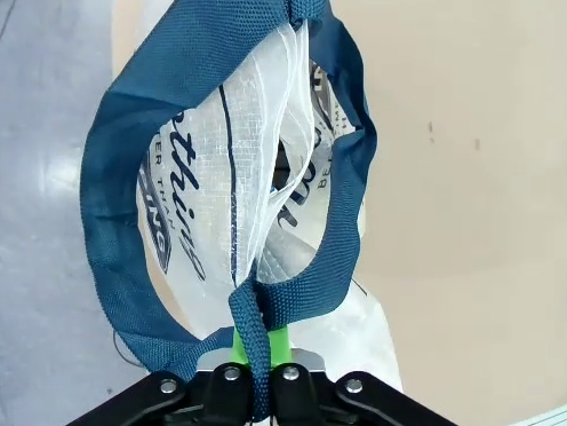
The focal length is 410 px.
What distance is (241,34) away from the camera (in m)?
0.113

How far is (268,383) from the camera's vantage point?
111mm

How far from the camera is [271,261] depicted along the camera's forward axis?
0.146m

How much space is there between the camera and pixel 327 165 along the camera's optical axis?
0.157m

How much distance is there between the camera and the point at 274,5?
107mm

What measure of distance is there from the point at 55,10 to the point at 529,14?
135.0 cm

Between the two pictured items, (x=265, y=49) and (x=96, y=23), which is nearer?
(x=265, y=49)

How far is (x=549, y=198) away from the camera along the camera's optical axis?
16.84 inches

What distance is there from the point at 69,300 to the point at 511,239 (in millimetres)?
1345

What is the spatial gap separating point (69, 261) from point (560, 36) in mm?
1419

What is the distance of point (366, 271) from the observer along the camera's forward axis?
43.2 cm

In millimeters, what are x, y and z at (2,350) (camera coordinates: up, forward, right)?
(-555, 1306, -1099)

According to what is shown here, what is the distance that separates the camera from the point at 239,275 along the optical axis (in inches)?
5.29

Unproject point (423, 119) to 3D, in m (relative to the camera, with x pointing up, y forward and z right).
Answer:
(0.095, 0.402, 0.144)

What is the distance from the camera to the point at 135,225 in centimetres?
16.1

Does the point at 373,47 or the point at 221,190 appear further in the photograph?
the point at 373,47

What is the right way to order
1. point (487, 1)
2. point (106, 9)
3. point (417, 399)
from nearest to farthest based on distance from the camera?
point (487, 1) < point (417, 399) < point (106, 9)

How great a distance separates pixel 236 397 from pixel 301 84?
0.296ft

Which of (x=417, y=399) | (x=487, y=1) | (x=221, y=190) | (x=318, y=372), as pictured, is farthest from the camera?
(x=417, y=399)

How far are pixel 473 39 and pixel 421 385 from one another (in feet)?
1.340

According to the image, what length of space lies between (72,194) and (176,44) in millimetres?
1281

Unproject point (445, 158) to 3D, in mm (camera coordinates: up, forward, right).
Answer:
(56, 412, 171)

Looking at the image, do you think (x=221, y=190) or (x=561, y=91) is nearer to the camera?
(x=221, y=190)
